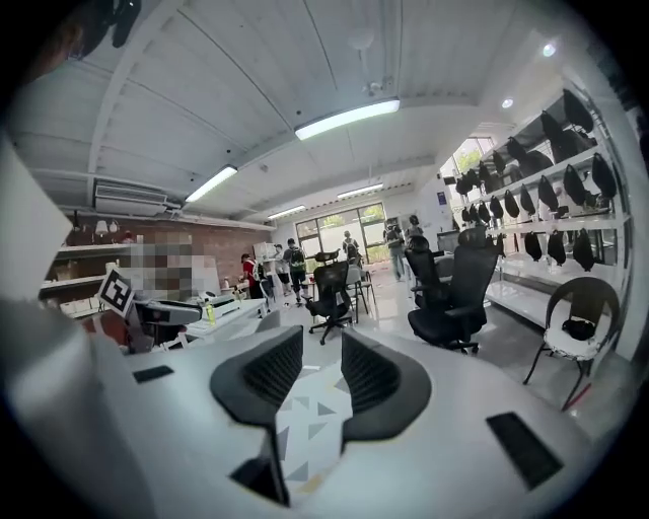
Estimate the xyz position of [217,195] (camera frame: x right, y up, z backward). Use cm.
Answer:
(-234.9, 129.8, -288.3)

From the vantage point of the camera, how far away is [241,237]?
4700mm

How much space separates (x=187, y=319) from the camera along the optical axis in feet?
0.690

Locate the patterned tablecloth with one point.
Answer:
(309, 431)

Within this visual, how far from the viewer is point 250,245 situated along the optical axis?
499.1cm

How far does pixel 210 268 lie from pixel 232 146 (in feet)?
8.193

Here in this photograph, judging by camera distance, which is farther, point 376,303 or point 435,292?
point 376,303

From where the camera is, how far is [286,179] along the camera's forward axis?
121.85 inches

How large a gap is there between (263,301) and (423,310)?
161.1 cm

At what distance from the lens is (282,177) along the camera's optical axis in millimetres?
2976

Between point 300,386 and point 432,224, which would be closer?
point 300,386

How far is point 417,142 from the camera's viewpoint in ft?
7.396

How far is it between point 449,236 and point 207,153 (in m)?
6.154

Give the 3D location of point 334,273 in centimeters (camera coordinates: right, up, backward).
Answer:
(12.6, -23.5, -183.2)

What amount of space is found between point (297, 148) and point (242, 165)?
2.935ft

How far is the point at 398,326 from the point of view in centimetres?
177.8

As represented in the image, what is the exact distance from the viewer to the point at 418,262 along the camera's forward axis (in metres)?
1.407

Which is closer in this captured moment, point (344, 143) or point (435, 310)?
point (435, 310)
